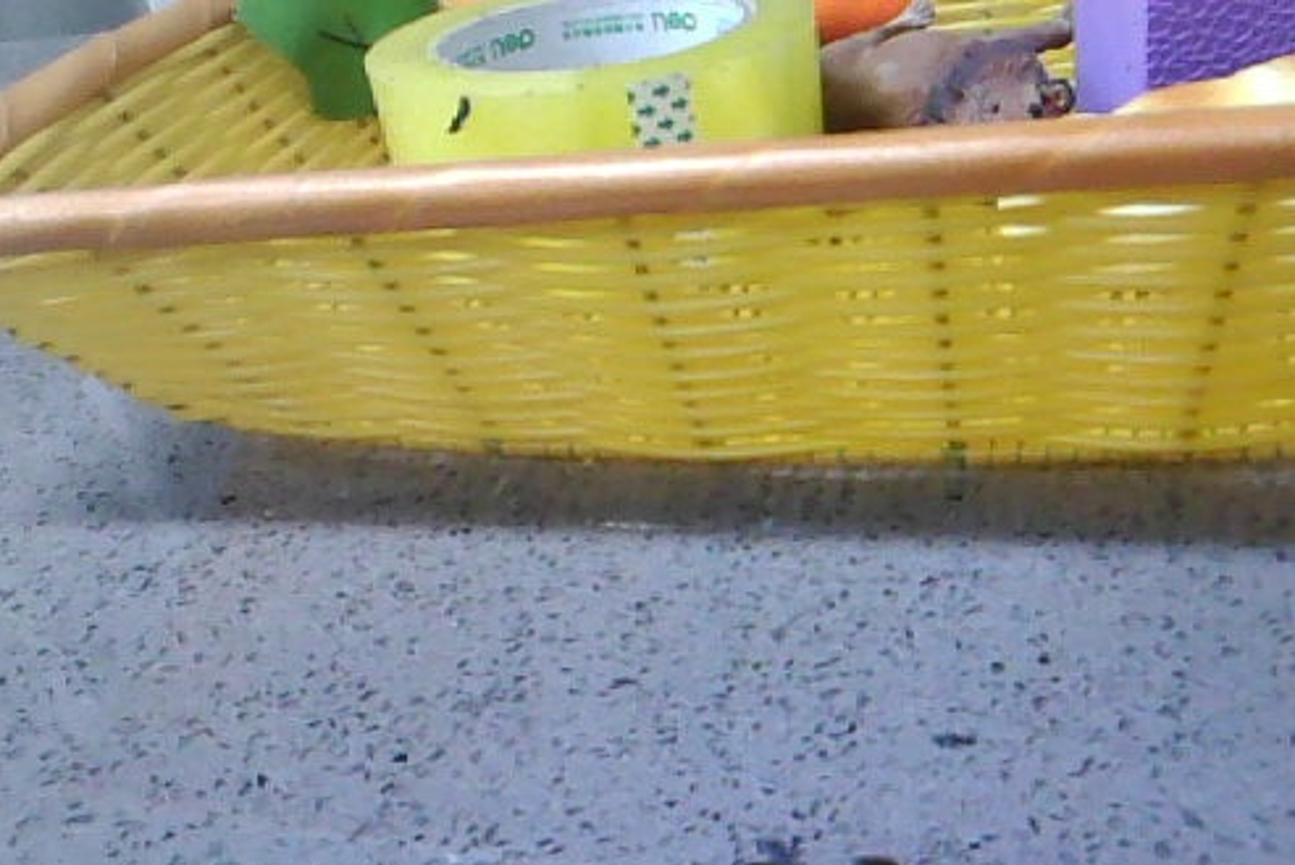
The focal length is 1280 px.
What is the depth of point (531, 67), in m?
0.346
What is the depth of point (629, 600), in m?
0.225
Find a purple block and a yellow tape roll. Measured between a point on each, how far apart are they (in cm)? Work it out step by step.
Purple block: pixel (1141, 46), depth ≈ 30.1 cm
Yellow tape roll: pixel (550, 77), depth ≈ 28.5 cm
Difference across the image ≈ 13.5 cm
Depth difference = 30.1 − 28.5 = 1.6 cm
Total distance = √(difference across the image² + depth difference²) = √(13.5² + 1.6²) = 13.6 cm
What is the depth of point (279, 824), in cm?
19.1
